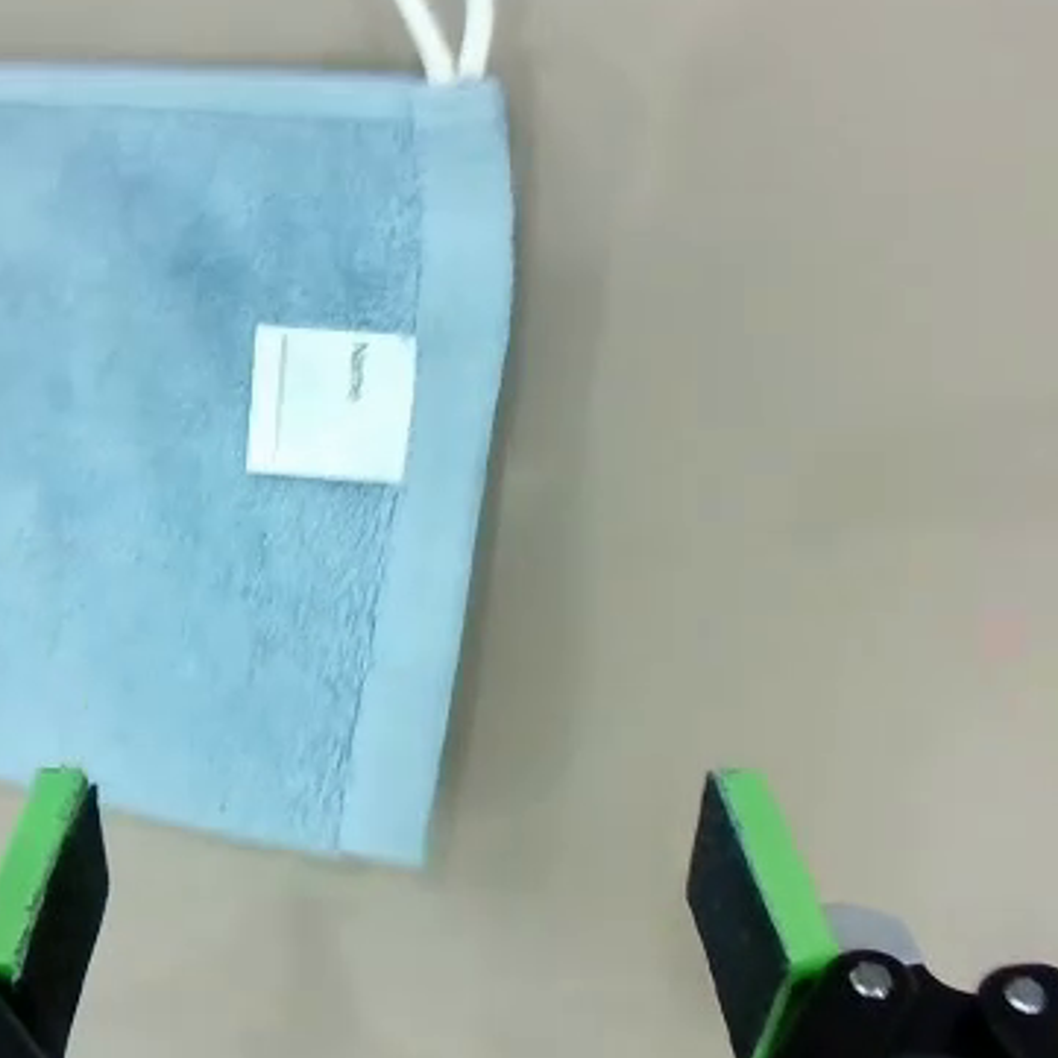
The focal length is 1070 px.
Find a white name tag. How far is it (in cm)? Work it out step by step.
Position in the image: (332, 394)
Opposite edges: (254, 399), (412, 411)
Apparent size = √((412 - 254)² + (411 - 399)²) = 158 px
Real size ≈ 3.5 cm
Depth = focal length · real size / apparent size = 1070 · 3.5 / 158 = 23.7 cm
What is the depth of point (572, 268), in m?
0.218
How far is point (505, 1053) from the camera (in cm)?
25.3
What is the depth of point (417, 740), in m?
0.239
